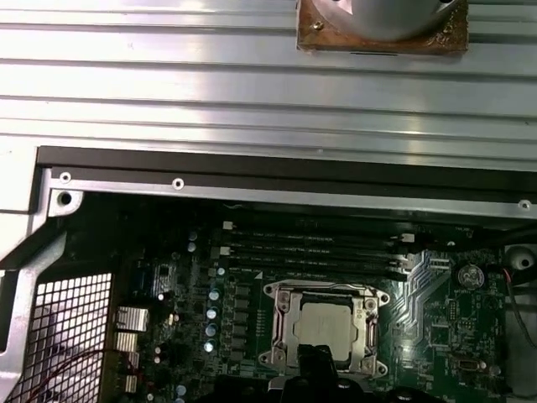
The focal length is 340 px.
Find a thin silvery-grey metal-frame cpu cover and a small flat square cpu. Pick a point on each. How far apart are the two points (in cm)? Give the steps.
Thin silvery-grey metal-frame cpu cover: at (284, 330), depth ≈ 26.6 cm
Small flat square cpu: at (326, 322), depth ≈ 26.3 cm
Offset across the image ≈ 3.4 cm
Depth offset = 26.6 - 26.3 = 0.3 cm
Straight-line distance = sqrt(offset across the image^2 + depth offset^2) = sqrt(3.4^2 + 0.3^2) = 3.4 cm
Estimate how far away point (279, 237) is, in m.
0.280
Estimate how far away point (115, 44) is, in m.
0.337
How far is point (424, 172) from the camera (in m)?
0.131
